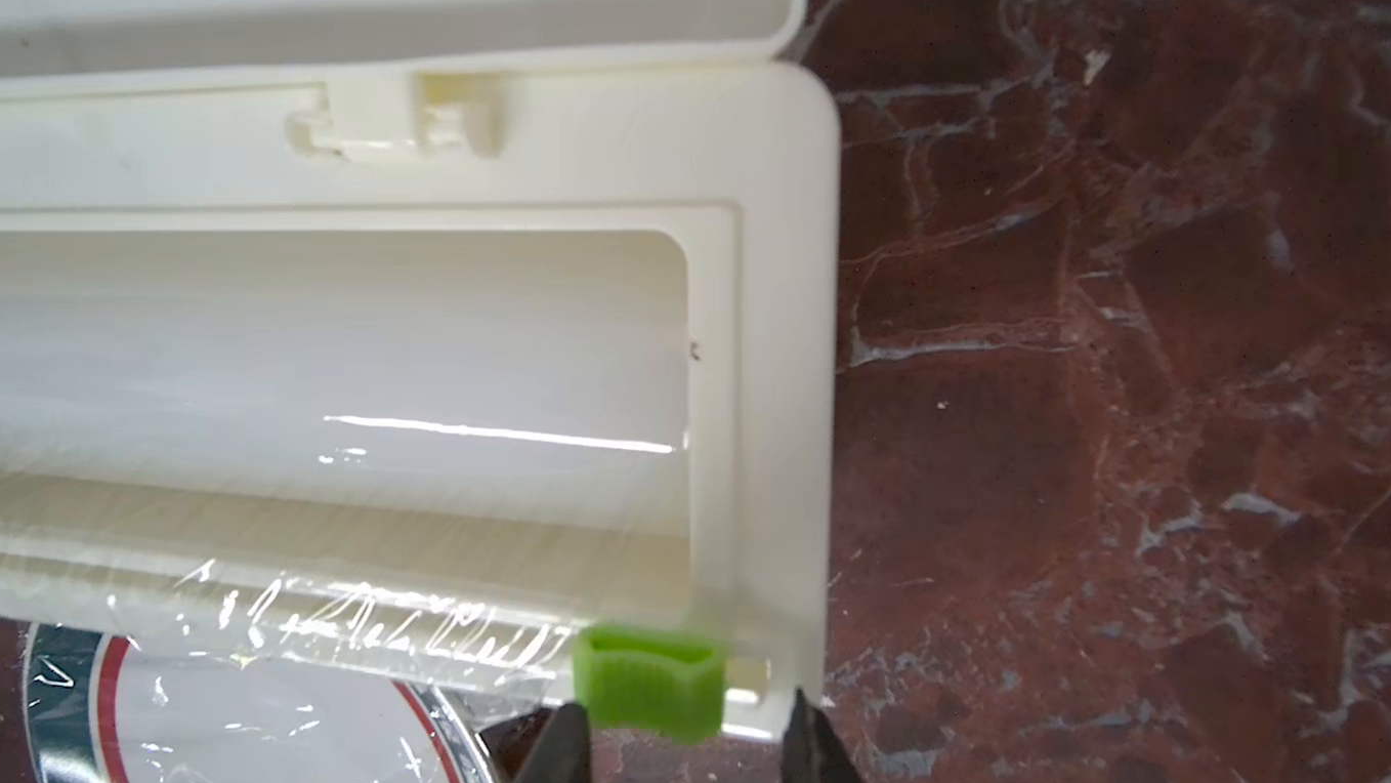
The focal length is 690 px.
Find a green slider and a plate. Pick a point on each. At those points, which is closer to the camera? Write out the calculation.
Green slider: pixel (647, 678), depth ≈ 9.8 cm
Plate: pixel (60, 709), depth ≈ 23.7 cm
Comparison: 9.8 < 23.7
Closer to the camera: green slider
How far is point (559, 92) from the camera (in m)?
0.091
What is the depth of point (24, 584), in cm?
13.6
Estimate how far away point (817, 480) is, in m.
0.099
